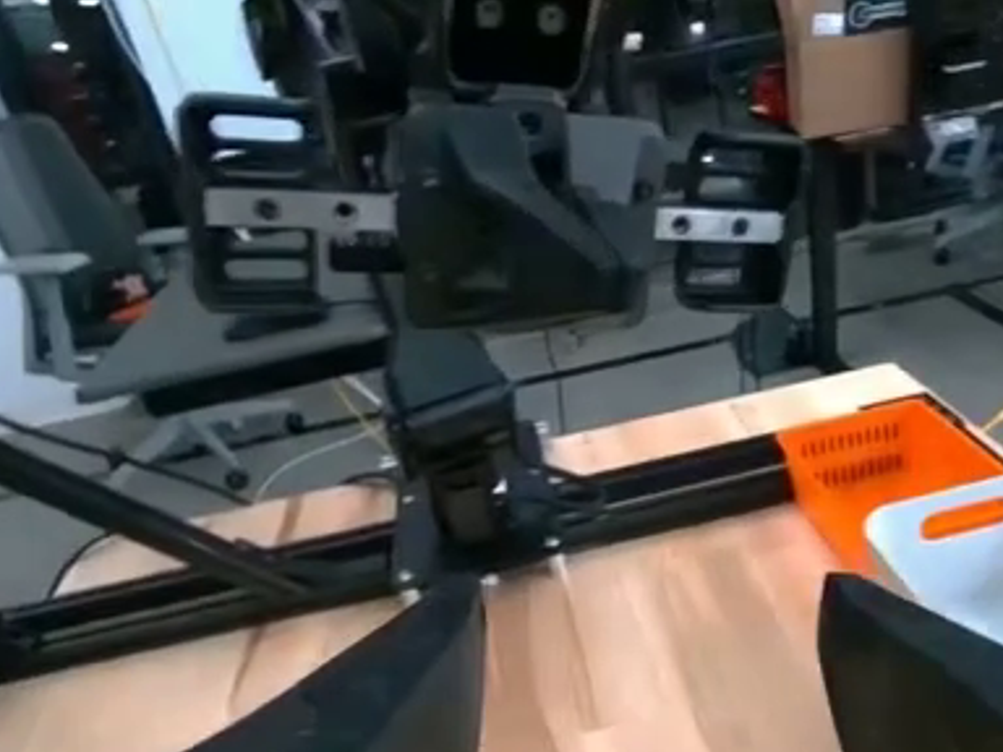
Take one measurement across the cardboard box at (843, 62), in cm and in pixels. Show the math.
Physical span: about 28.3 cm
Edges: (787, 67), (907, 57)
Span in pixels = sqrt((907 - 787)^2 + (67 - 57)^2) = 120 px
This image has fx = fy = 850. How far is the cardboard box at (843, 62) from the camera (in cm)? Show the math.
Distance from the camera = focal length * physical span / span in pixels = 850 * 28.3 / 120 = 200.5 cm
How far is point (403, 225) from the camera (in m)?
0.222
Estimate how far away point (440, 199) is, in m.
0.220
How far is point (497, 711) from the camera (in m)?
0.500
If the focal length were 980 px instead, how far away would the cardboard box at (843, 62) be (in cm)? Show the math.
Distance from the camera = focal length * physical span / span in pixels = 980 * 28.3 / 120 = 231.1 cm
